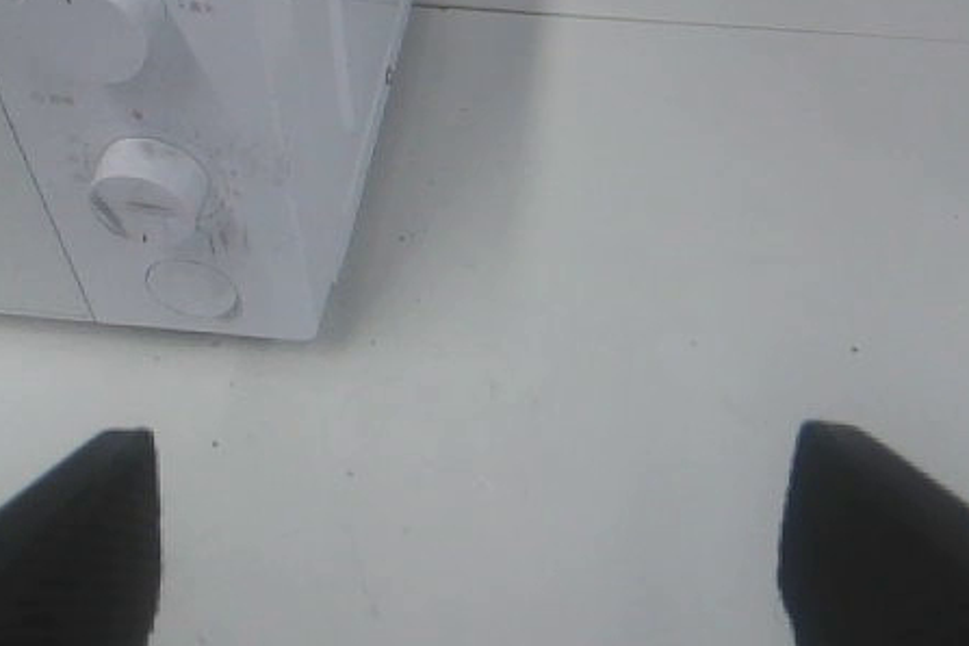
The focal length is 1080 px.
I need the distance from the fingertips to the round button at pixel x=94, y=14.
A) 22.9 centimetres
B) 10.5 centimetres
A)
